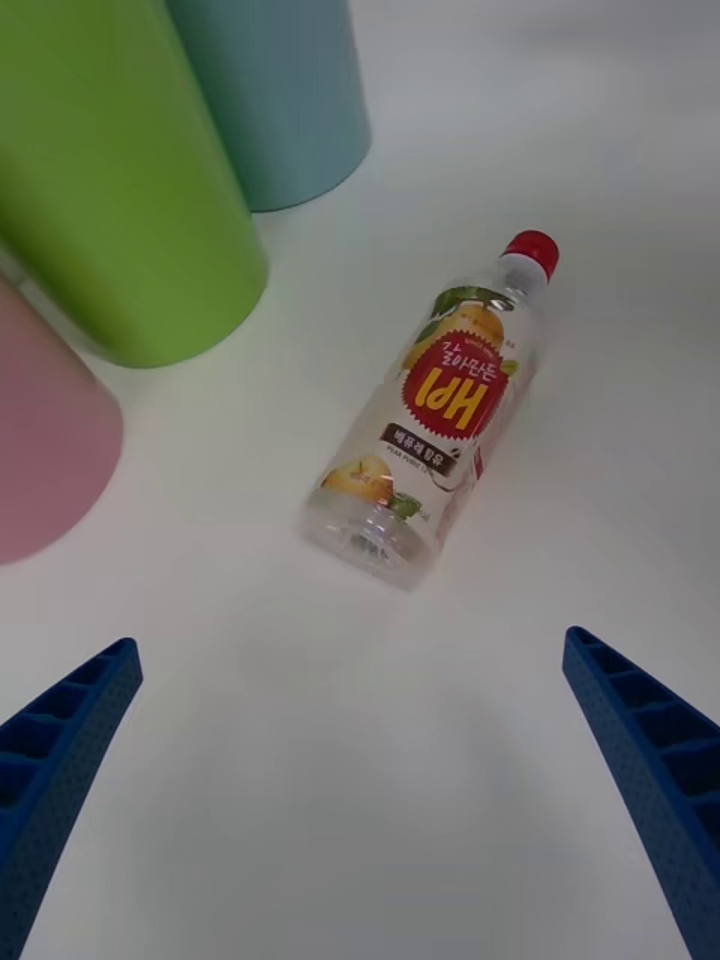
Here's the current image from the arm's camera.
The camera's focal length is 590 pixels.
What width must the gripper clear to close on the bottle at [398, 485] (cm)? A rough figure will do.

Approx. 6 cm.

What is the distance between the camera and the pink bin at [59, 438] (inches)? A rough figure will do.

Approx. 13 in.

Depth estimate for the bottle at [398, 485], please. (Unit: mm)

Approx. 257 mm.

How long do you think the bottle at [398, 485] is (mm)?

Approx. 211 mm.

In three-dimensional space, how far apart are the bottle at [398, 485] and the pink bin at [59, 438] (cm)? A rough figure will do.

Approx. 21 cm.

